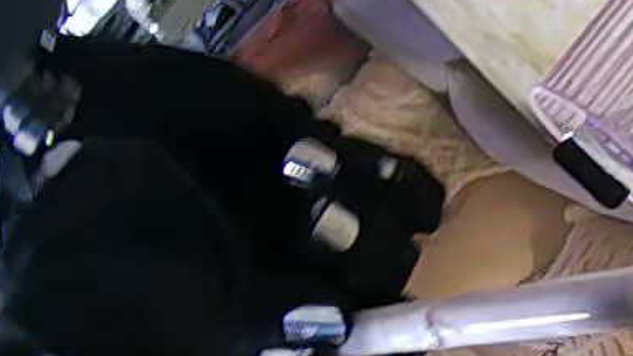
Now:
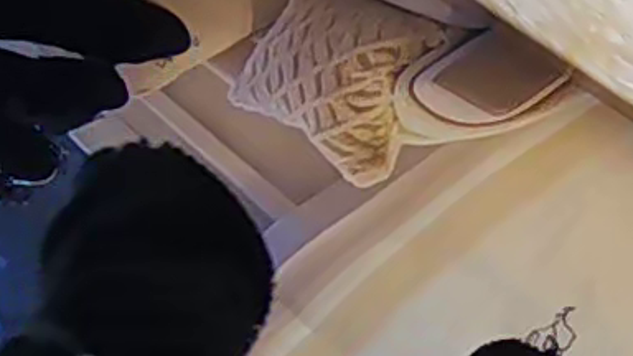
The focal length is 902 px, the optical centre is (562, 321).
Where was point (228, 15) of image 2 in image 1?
[507, 255]
